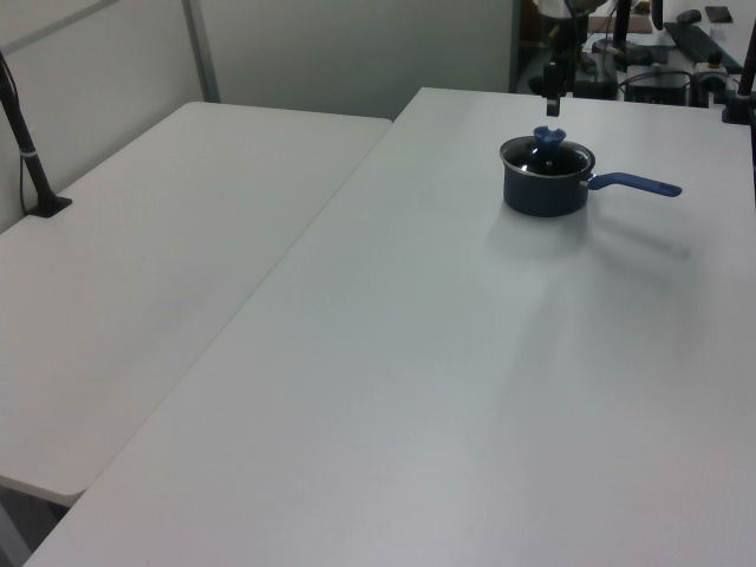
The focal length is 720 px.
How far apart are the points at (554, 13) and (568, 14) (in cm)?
2.2
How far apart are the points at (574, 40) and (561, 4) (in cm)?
6.9
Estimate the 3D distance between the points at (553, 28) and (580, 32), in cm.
4.5
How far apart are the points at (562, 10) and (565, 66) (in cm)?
10.4
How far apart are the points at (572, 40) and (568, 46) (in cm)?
1.1
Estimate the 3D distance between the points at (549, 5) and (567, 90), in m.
0.206
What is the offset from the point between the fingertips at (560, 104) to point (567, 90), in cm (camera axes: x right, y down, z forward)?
1.9, -3.2, 2.4
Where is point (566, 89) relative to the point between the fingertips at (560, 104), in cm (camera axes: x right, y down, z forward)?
1.7, -3.4, 2.4
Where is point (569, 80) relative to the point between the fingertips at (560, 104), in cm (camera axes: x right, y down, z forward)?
2.0, -4.5, 1.0
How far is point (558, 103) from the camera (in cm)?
123.2
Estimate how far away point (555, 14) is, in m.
1.142
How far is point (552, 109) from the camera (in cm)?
123.6
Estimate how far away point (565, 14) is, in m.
1.137
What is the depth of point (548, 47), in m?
1.193
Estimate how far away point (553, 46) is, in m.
1.185
